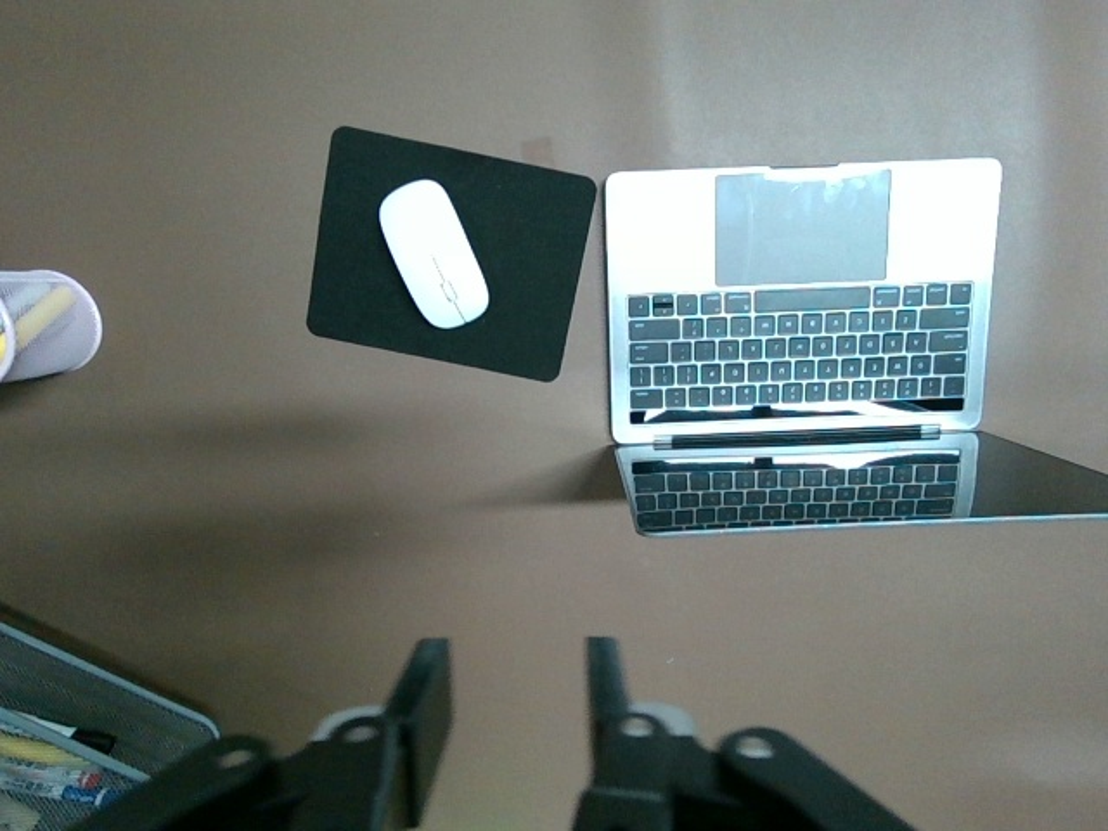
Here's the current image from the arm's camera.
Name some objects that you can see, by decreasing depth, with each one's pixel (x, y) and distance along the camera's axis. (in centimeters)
- black mesh desk organizer: [153, 731], 55.9 cm
- pen: [101, 741], 55.9 cm
- pen: [89, 776], 55.1 cm
- silver laptop: [790, 347], 53.6 cm
- black mouse pad: [527, 225], 52.0 cm
- white computer mouse: [433, 255], 50.3 cm
- pen: [51, 307], 49.7 cm
- white pen holder: [49, 322], 49.4 cm
- pen: [23, 298], 48.0 cm

